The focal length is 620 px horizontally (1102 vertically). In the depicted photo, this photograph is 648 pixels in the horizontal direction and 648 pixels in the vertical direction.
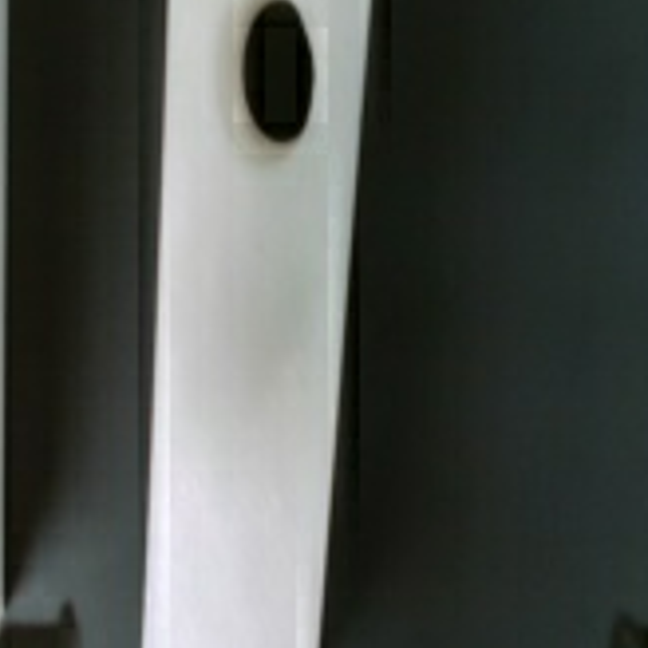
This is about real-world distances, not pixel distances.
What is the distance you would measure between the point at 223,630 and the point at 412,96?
0.223ft

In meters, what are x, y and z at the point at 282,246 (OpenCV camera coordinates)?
(-0.007, -0.007, 0.099)

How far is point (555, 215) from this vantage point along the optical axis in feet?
0.42

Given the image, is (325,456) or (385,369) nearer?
(325,456)

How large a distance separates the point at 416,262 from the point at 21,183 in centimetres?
8.2

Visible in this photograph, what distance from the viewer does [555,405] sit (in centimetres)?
13.2

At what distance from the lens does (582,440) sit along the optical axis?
133 mm

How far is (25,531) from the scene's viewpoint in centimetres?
13.7

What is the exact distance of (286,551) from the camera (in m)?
0.10

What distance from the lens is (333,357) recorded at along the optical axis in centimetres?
10.1

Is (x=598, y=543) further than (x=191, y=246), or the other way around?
(x=598, y=543)

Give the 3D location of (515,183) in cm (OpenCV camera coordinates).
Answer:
(3.8, -1.6, 12.7)

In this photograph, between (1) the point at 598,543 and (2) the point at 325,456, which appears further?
(1) the point at 598,543

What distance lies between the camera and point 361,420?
133 millimetres

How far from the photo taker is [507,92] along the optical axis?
0.12 meters

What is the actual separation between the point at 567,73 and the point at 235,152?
2.68 inches

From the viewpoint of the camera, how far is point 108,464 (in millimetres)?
135

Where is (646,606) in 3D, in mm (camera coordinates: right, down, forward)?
(69, 34, 137)

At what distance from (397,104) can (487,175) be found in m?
0.02

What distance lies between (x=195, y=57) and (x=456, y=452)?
0.236 feet

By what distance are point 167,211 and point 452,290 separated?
0.06 metres
